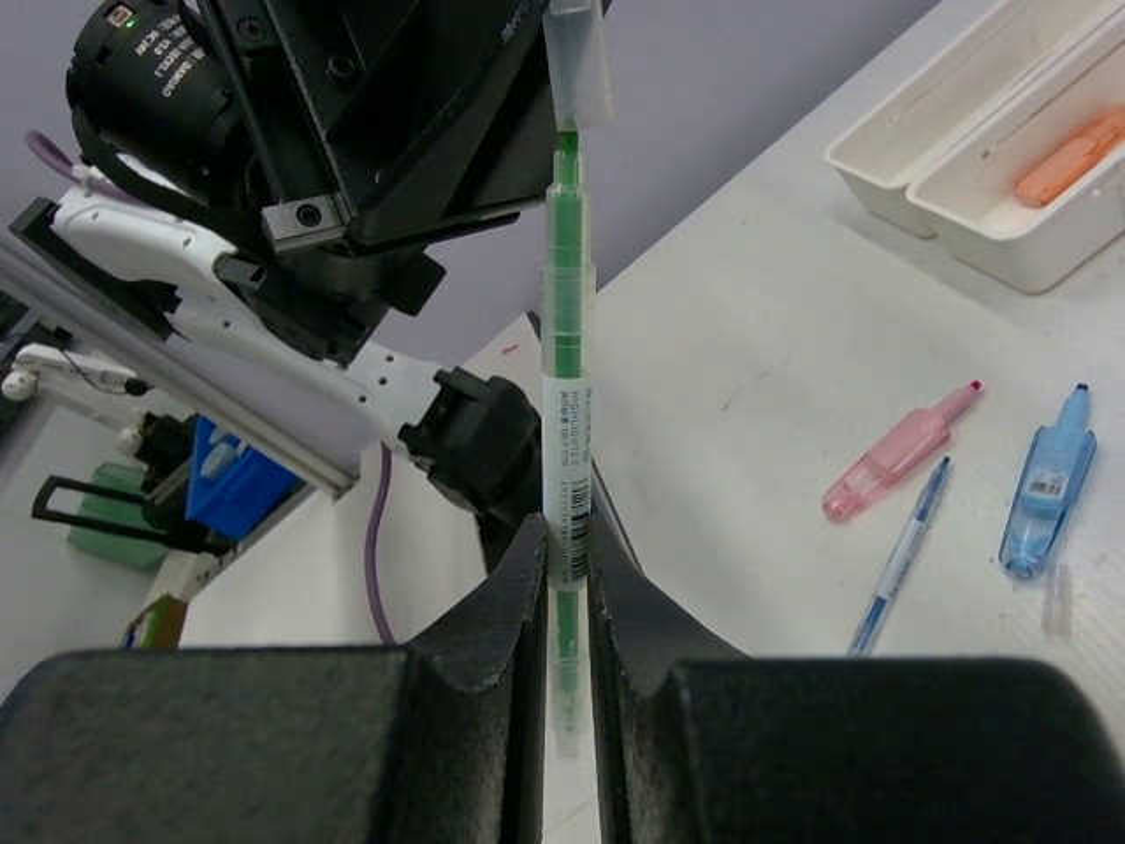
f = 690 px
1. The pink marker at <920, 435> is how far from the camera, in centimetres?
around 40.0 centimetres
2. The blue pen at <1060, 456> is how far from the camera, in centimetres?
around 34.4 centimetres
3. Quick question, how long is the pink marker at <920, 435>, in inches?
around 4.6 inches
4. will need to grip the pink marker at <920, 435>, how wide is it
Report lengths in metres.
around 0.025 metres
